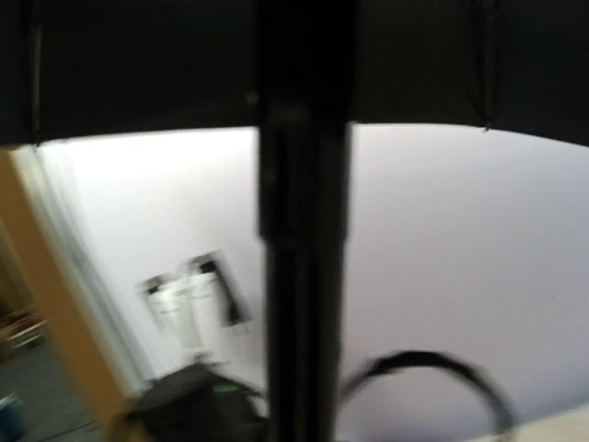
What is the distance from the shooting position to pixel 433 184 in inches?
21.46

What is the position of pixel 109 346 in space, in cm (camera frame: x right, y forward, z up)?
(-25.9, 63.5, -17.9)

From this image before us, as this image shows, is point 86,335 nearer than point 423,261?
No

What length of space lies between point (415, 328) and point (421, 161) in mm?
220

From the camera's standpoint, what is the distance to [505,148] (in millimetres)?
516

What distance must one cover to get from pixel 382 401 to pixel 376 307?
6.03 inches

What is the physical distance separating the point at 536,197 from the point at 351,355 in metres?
0.318

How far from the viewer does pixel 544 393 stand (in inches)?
23.35

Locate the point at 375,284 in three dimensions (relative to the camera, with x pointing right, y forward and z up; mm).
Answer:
(109, 594, -80)

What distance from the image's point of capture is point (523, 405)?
604mm

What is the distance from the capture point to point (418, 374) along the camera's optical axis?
2.031 ft

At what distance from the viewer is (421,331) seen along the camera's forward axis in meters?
0.600

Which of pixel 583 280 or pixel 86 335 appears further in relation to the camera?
pixel 86 335

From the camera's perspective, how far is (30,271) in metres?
1.305

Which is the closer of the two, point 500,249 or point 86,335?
point 500,249

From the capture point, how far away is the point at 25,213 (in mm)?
1247

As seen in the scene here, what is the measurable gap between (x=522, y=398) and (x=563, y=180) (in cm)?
31.2

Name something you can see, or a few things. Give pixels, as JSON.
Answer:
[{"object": "shaft", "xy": [304, 275]}]
